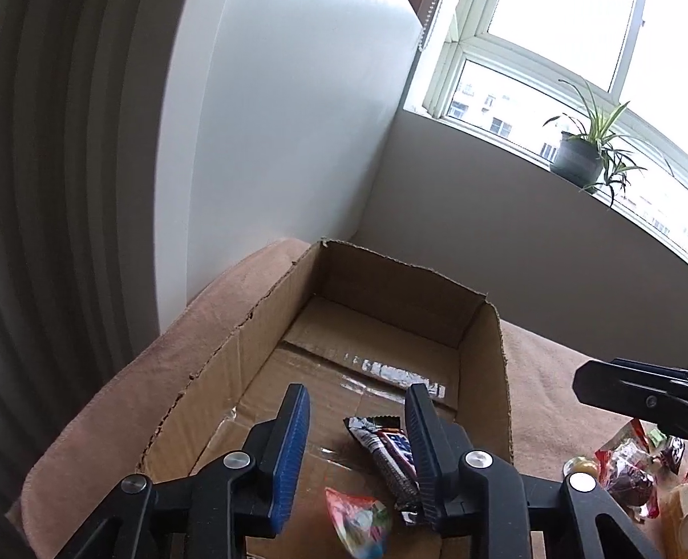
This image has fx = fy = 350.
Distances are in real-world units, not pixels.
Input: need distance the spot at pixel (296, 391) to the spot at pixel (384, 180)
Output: 724 millimeters.
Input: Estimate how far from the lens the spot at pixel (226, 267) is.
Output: 314 millimeters.
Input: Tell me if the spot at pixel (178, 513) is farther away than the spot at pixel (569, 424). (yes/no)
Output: No.
